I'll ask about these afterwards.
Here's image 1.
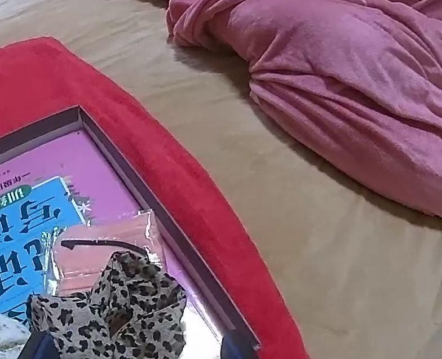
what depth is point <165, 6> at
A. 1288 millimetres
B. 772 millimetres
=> B
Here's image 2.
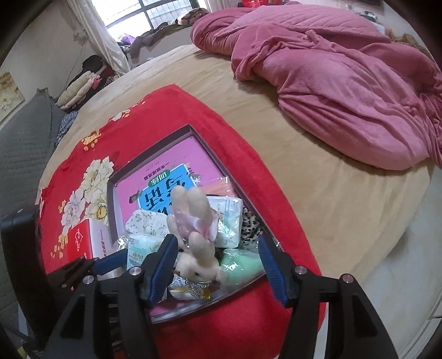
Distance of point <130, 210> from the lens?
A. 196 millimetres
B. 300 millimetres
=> B
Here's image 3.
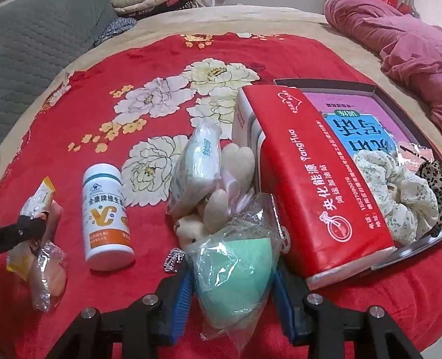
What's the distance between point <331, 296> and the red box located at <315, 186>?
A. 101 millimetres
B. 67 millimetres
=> A
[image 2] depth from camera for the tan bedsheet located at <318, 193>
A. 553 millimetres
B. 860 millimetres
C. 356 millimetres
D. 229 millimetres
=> D
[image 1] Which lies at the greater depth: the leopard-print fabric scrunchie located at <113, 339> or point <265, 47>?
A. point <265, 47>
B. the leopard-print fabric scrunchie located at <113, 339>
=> A
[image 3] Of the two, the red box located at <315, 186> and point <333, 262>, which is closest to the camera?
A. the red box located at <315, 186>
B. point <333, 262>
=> B
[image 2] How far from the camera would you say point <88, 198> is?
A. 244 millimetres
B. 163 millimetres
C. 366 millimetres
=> C
